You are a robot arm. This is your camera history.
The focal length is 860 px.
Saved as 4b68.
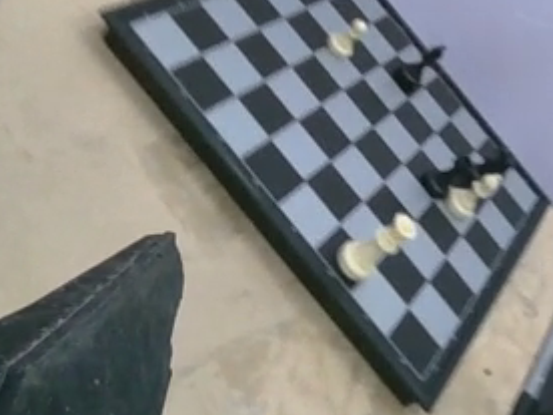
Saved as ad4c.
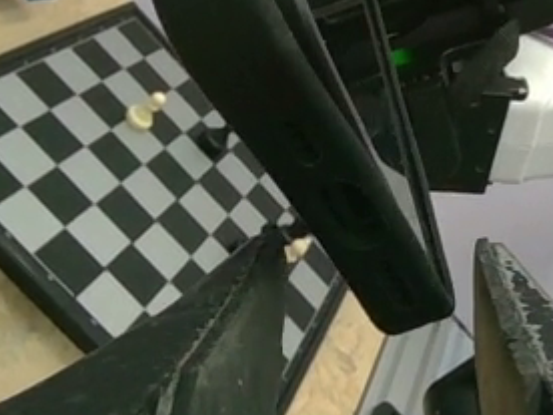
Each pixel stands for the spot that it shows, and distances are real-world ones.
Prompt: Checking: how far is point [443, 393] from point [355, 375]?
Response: ~0.143 m

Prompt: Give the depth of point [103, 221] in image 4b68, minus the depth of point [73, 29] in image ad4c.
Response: -0.222 m

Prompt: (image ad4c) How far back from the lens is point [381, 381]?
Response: ~0.760 m

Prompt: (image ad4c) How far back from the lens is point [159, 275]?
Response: ~0.614 m

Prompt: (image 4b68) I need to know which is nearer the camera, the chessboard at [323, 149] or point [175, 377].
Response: point [175, 377]

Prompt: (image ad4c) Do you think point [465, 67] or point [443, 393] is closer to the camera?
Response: point [465, 67]

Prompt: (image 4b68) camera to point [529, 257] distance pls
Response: ~0.736 m

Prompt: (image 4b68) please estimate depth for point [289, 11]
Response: ~0.663 m

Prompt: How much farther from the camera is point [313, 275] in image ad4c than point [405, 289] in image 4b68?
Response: 0.162 m

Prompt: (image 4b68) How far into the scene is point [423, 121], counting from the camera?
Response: ~0.704 m

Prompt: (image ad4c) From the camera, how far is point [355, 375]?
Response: ~0.737 m

